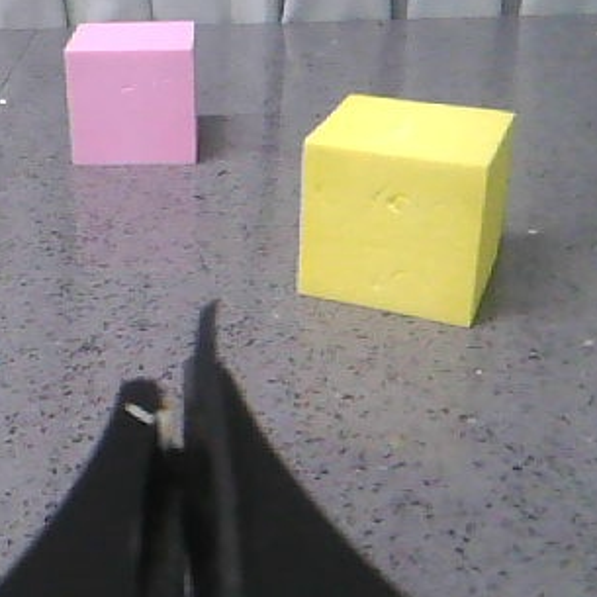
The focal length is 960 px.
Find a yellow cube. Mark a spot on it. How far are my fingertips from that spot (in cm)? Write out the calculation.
Where the fingertips would meet: at (187, 449), depth ≈ 11.7 cm
Yellow cube: at (406, 210), depth ≈ 32.4 cm
Forward = object depth - fingertip depth = 32.4 - 11.7 = 20.7 cm
Right of the fingertips ≈ 7.9 cm
Down from the fingertips ≈ -2.3 cm
Straight-line distance = sqrt(forward^2 + right^2 + down^2) = sqrt(20.7^2 + 7.9^2 + (-2.3)^2) = 22.3 cm
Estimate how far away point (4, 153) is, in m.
0.501
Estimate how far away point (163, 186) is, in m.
0.455
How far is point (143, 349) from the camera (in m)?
0.322
